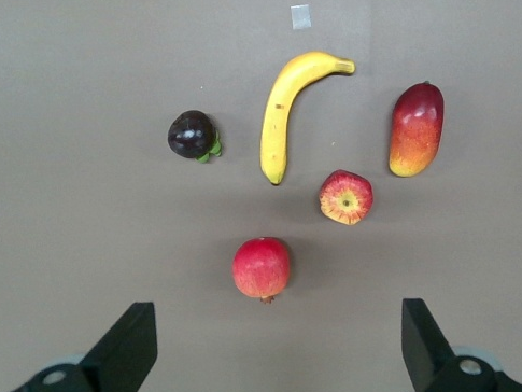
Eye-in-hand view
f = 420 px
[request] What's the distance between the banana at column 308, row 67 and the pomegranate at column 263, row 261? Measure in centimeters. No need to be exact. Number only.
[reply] 25
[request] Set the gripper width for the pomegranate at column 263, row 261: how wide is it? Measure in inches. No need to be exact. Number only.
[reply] 3
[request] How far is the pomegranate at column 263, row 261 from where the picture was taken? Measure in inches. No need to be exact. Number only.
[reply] 21
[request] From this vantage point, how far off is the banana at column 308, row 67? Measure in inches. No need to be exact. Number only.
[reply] 21
